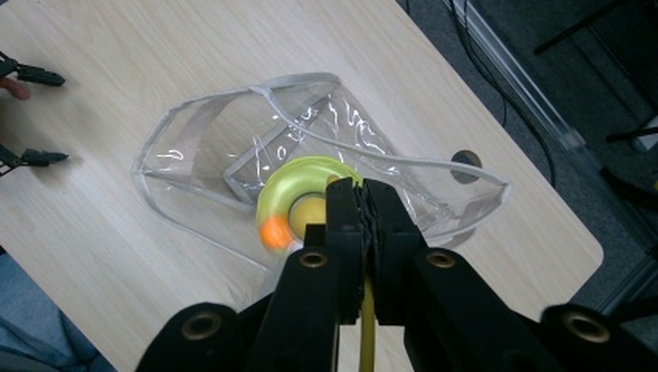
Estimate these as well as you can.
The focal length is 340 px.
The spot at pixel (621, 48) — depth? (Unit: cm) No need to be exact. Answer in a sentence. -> The spot at pixel (621, 48) sits 126 cm from the camera.
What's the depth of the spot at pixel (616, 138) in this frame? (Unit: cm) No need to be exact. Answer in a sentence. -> From the viewpoint of this photo, the spot at pixel (616, 138) is 122 cm away.
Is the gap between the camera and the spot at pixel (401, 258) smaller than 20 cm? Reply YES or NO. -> YES
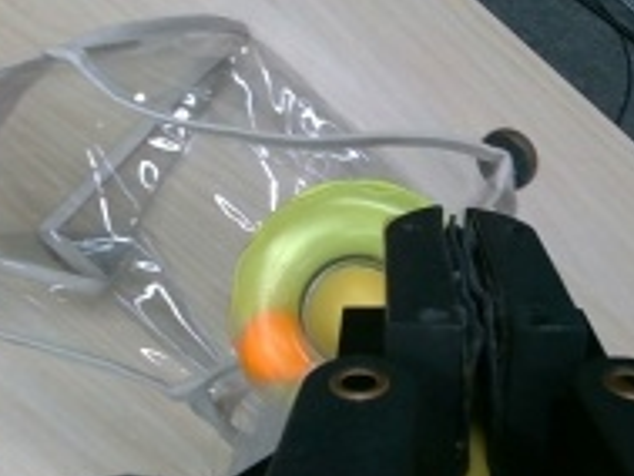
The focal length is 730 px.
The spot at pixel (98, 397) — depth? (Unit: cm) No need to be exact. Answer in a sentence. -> The spot at pixel (98, 397) sits 50 cm from the camera.
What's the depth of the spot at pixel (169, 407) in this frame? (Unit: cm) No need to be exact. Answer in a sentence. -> From the viewpoint of this photo, the spot at pixel (169, 407) is 51 cm away.
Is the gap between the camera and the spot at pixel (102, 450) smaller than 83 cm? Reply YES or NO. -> YES
